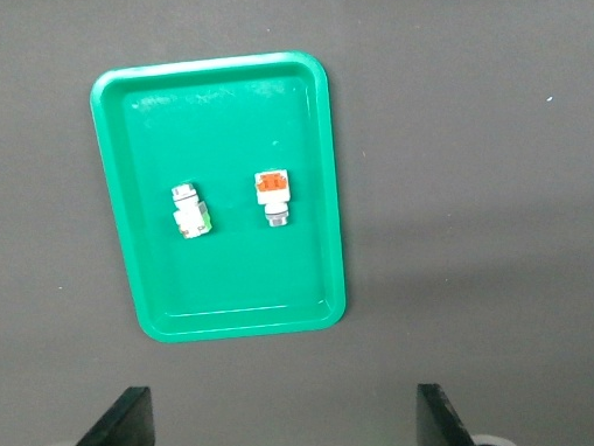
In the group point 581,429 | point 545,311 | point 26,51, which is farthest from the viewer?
point 581,429

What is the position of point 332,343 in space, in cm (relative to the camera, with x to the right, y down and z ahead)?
(4.8, 16.4, 60.5)

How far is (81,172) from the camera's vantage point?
1.837ft

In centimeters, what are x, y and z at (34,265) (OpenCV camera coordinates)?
(-33.7, 5.5, 58.9)

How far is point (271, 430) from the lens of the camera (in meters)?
0.639

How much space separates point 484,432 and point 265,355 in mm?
341

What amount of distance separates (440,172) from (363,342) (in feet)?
0.806

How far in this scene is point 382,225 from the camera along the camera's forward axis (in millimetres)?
565

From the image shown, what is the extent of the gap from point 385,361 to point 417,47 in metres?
0.401

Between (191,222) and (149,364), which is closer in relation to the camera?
(191,222)

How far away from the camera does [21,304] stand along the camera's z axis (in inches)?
23.70

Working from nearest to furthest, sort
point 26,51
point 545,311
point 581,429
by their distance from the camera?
point 26,51, point 545,311, point 581,429

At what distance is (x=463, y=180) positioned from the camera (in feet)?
1.801

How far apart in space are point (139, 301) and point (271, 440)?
28.1 centimetres

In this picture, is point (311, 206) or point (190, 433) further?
point (190, 433)

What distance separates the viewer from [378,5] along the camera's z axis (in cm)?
50.8

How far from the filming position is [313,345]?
1.987 feet

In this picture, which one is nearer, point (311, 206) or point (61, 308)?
point (311, 206)

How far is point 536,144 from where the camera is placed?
1.760ft

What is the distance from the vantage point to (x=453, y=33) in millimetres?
512

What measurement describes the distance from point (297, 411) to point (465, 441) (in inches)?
22.17

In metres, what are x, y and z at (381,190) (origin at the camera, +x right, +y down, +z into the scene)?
(0.104, -0.039, 0.555)

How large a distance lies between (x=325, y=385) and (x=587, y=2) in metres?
0.566
